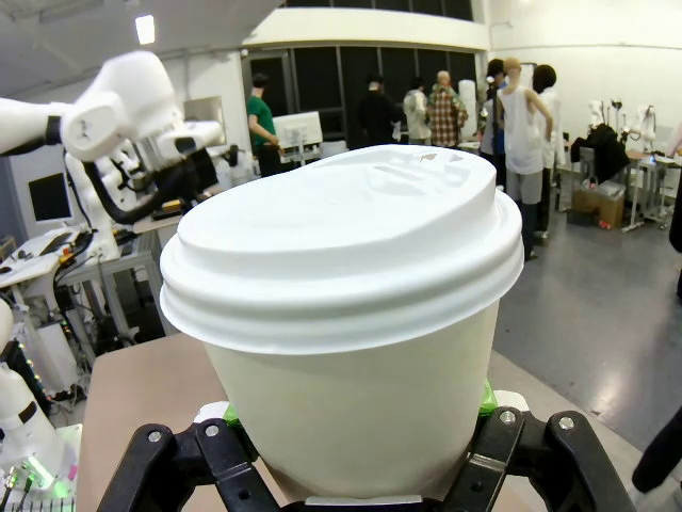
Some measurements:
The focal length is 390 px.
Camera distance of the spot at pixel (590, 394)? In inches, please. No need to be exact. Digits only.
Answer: 63
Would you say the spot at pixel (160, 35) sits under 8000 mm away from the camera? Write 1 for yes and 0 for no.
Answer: 1
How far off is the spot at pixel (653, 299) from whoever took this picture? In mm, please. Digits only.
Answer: 2241
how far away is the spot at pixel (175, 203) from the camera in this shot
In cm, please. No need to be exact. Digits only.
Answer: 203
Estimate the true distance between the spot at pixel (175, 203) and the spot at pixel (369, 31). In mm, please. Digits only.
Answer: 5611
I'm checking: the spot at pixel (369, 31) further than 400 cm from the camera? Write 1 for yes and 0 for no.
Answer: 1
